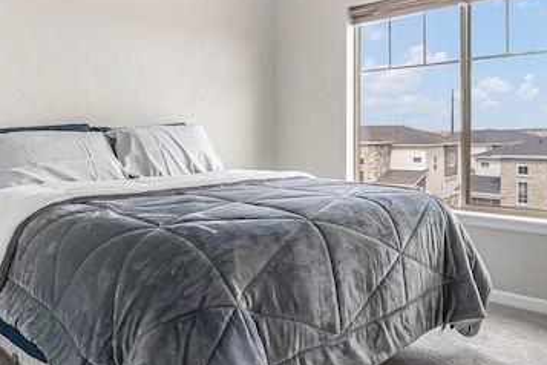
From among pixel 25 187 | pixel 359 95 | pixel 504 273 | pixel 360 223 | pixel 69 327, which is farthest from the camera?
pixel 359 95

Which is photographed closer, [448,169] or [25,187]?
[25,187]

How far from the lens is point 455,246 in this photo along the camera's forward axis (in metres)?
2.08

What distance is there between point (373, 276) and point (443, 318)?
0.57 metres

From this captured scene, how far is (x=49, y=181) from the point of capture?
2.50 metres

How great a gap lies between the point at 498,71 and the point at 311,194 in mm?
1654

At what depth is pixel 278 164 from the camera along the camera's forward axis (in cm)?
422

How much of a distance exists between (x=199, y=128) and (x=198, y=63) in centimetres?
60

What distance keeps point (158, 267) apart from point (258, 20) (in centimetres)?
314

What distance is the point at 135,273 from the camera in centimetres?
133

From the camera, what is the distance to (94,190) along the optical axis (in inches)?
83.6

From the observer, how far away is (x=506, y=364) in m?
2.11

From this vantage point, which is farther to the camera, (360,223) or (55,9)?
(55,9)

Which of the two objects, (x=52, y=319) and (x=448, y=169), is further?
(x=448, y=169)

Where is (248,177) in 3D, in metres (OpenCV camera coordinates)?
(-0.12, -0.03, 2.62)

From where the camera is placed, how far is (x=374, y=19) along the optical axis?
350 cm

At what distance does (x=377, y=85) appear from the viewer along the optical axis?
143 inches

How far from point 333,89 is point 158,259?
106 inches

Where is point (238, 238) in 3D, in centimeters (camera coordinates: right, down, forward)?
(-9, 15, 144)

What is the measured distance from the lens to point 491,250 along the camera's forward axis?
2.90 metres

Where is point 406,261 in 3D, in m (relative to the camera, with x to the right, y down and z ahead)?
(0.51, 0.30, 1.85)

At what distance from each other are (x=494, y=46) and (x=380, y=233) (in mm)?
1809

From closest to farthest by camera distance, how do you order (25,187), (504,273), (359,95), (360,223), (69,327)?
(69,327)
(360,223)
(25,187)
(504,273)
(359,95)
